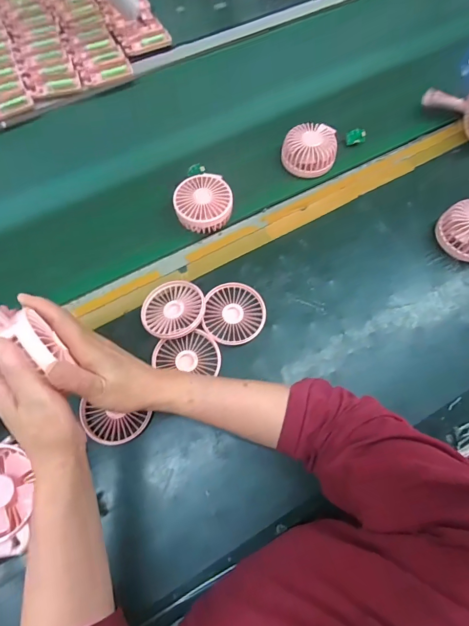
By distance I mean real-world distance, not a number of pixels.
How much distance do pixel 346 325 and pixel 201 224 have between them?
259mm

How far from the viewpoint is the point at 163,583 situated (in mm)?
404

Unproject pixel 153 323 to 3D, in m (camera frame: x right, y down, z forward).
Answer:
(-0.111, 0.014, 0.490)

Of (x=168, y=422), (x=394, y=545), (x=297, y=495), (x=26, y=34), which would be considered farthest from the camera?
(x=26, y=34)

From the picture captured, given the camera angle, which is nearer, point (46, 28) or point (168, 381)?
point (168, 381)

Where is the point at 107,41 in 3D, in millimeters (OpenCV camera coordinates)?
(-258, -553, 731)

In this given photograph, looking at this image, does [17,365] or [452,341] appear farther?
[452,341]

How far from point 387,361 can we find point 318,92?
47.1 cm

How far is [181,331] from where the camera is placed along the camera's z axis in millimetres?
482

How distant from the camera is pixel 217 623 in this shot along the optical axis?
274 millimetres

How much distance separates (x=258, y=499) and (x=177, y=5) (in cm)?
100.9

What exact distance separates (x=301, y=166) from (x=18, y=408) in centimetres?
52.3

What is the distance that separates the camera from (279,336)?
1.644 feet

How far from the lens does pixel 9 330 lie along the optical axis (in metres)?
0.305

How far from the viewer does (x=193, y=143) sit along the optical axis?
69.4 centimetres

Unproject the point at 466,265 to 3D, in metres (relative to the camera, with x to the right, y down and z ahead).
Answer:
(0.336, -0.069, 0.520)

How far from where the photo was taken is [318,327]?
1.646ft

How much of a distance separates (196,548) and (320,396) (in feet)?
0.740

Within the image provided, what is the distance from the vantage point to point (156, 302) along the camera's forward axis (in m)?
0.507

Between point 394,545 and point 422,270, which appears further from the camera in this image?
point 422,270

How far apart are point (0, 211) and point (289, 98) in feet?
1.931

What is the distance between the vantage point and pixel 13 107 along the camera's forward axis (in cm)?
67.0

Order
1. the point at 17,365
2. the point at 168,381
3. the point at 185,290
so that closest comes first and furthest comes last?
the point at 17,365
the point at 168,381
the point at 185,290
